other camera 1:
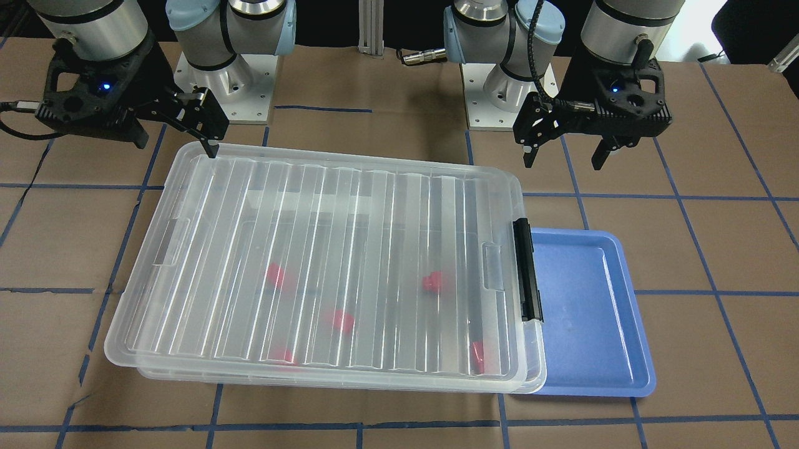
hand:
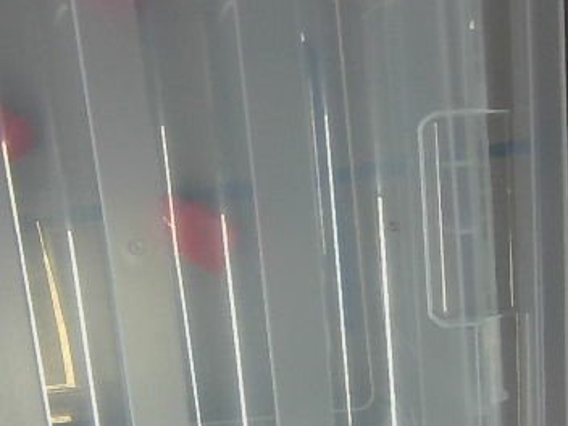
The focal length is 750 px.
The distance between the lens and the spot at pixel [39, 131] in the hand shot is 338 millimeters.
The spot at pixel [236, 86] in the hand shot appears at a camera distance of 331 millimeters.
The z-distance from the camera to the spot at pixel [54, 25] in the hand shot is 332 millimeters.
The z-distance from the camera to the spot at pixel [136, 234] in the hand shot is 332 millimeters.
